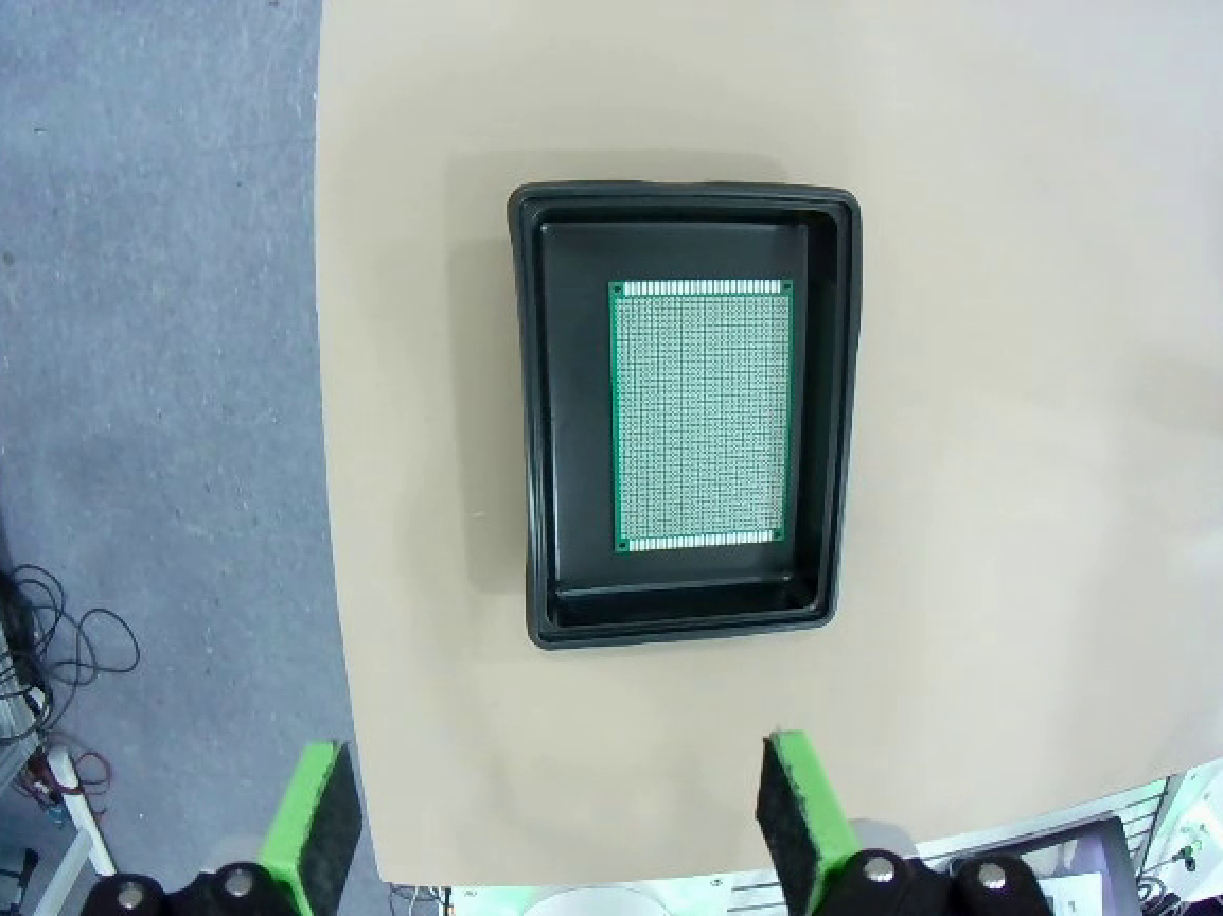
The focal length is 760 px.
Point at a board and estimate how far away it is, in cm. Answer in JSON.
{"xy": [704, 416], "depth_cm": 32.5}
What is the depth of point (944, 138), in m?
0.287
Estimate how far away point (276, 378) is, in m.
1.147
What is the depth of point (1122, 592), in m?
0.378
